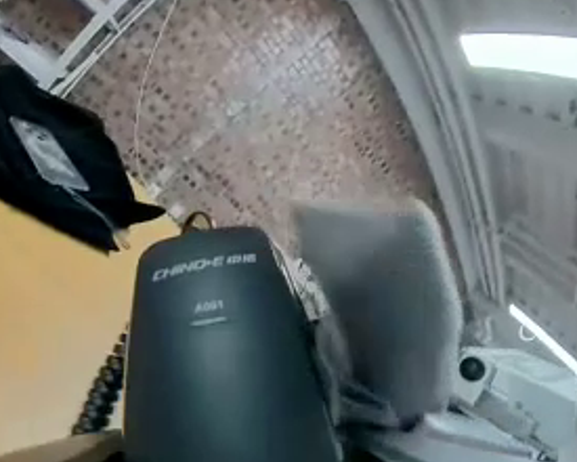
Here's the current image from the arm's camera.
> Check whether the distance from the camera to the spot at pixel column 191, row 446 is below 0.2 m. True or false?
true
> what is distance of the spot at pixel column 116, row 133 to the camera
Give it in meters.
1.96 m
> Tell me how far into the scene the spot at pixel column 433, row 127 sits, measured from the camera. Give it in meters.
2.84 m
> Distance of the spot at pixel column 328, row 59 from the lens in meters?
2.31 m
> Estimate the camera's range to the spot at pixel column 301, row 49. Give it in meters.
2.20 m
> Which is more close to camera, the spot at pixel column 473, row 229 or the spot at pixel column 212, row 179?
the spot at pixel column 212, row 179
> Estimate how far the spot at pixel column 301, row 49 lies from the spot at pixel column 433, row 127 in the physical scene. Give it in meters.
1.42 m
